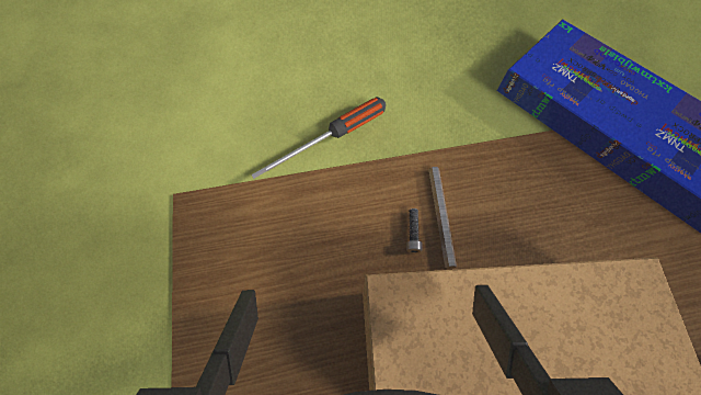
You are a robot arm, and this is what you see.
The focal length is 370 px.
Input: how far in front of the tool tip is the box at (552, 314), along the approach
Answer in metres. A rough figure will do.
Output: 0.01m more.
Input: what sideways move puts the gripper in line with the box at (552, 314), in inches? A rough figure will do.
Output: Just about 3in to the right.
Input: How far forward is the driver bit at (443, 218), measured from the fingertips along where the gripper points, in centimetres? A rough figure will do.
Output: About 9cm, forward only.
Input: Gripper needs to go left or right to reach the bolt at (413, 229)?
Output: The bolt at (413, 229)? right.
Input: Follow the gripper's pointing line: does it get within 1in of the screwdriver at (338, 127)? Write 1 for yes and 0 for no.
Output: 0
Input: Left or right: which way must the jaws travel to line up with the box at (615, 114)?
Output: right
